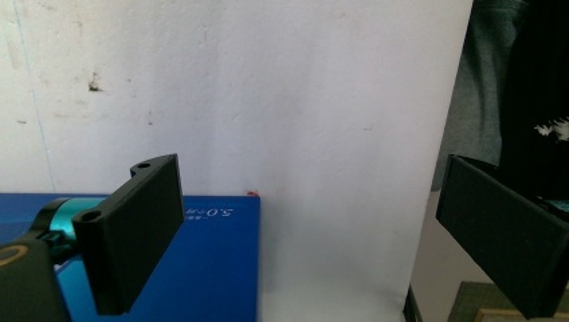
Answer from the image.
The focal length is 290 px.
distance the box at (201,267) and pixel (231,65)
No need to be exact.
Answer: 0.13 m.
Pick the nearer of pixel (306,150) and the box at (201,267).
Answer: The box at (201,267).
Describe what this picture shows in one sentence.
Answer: Two black gripper fingers are seen in front of a scuffed white surface, with a flat blue object at the lower left and dark and grey fabric at the right.
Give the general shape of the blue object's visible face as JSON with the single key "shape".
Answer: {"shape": "rectangular"}
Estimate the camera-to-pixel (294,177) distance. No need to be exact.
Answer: 0.23 m.
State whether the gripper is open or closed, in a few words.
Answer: The gripper is open.
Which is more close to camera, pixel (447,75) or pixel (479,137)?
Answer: Pixel (447,75).
